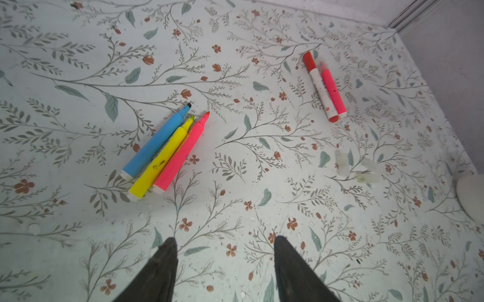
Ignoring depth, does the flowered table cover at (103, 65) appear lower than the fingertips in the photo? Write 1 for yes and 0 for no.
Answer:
0
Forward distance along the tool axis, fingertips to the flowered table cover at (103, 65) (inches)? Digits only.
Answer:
7.9
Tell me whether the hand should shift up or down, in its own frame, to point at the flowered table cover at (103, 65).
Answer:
up
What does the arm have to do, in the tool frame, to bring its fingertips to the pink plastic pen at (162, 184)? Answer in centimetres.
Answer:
7.3 to the left; 3.3 down; 9.7 forward
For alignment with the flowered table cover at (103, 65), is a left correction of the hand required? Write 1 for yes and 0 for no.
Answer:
1
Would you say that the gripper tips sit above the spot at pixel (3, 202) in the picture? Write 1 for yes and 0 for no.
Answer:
0
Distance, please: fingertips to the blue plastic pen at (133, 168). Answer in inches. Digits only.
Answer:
5.8
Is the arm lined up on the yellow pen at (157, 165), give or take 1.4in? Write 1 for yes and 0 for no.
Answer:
0
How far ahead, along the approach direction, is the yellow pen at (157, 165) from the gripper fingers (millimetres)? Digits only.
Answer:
109
